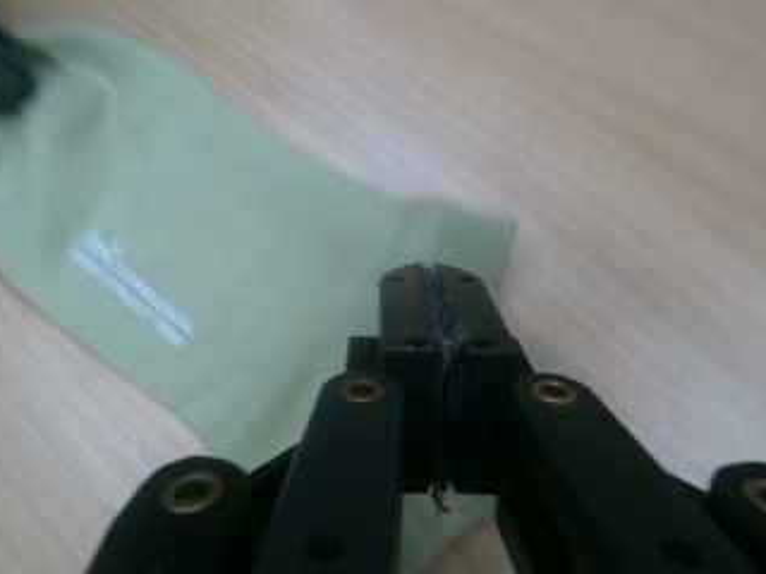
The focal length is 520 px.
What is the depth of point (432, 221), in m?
0.143
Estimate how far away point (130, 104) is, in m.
0.156
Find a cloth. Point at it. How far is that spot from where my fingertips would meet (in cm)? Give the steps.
Where the fingertips would meet: pixel (416, 317), depth: about 11.2 cm
Cloth: pixel (202, 249), depth: about 14.0 cm
Ahead = object depth - fingertip depth = 14.0 - 11.2 = 2.8 cm
Right of the fingertips: about -5.5 cm
Down from the fingertips: about -1.6 cm
Distance = sqrt(ahead^2 + right^2 + down^2) = sqrt(2.8^2 + (-5.5)^2 + (-1.6)^2) = 6.4 cm
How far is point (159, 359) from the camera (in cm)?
13.1
